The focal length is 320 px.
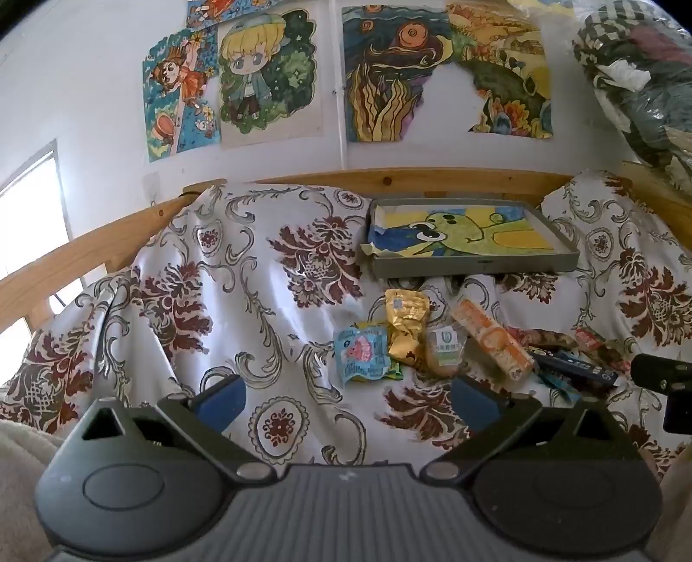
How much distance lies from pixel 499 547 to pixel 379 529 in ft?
0.068

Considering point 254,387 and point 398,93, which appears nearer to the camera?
point 254,387

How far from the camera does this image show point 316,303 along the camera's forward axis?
0.445 meters

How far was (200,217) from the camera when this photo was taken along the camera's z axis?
1.696ft

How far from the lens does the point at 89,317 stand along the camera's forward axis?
26.1 centimetres

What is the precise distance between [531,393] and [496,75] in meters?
0.723

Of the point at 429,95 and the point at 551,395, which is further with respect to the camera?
the point at 429,95

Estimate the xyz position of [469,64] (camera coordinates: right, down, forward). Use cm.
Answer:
(28.8, -56.5, 57.3)

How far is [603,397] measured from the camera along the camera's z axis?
0.258 meters

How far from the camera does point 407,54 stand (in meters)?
0.580

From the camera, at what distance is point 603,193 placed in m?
0.465

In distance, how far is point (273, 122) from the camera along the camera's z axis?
67.3 cm

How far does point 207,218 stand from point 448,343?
439mm

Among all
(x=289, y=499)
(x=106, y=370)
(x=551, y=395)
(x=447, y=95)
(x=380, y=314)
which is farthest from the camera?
(x=447, y=95)

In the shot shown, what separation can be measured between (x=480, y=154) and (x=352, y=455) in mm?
718

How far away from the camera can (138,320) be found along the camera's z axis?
10.62 inches

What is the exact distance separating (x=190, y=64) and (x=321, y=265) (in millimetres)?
697

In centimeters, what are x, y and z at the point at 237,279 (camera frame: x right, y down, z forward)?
(-15.7, -3.0, 43.2)

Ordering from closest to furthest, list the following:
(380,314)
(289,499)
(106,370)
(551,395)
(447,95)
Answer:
(289,499) → (106,370) → (551,395) → (380,314) → (447,95)

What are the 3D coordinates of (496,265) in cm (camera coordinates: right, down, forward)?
(22.5, -5.4, 45.3)

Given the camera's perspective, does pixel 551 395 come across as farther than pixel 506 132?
No

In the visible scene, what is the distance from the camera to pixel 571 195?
530 millimetres

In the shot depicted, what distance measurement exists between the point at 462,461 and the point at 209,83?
905mm
